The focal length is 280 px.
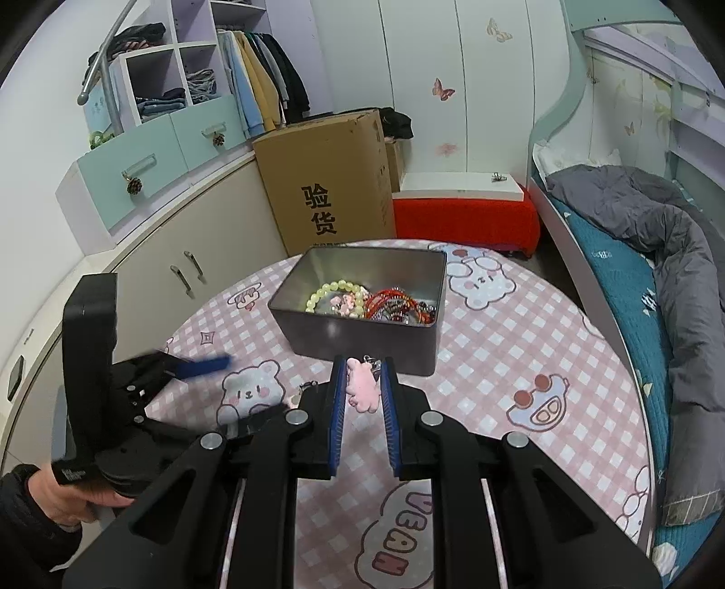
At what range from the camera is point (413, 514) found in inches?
5.84

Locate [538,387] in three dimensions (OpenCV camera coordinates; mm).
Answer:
(153, 80, 198)

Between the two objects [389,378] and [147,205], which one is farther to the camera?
[147,205]

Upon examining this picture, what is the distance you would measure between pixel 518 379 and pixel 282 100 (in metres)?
1.427

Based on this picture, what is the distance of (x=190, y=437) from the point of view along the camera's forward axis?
11.8cm

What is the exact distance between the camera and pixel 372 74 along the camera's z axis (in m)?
1.158

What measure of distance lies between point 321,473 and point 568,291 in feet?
4.971

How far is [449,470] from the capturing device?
0.057m

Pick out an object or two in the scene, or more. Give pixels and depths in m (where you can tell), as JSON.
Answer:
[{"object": "grey metal tin", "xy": [363, 338], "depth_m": 0.217}, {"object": "pale yellow-green bead bracelet", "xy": [333, 287]}]

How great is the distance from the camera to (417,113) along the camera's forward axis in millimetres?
1280

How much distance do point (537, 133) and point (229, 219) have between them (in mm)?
1577

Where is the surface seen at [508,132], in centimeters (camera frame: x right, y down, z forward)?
(80.9, -89.8, 120.1)

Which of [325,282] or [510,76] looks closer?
[325,282]

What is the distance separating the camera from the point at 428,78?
1.115 metres

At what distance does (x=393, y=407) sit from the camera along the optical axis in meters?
0.087

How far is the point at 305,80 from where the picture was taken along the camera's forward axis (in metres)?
1.156

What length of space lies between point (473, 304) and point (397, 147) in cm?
124.2

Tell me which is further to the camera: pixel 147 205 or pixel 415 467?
pixel 147 205
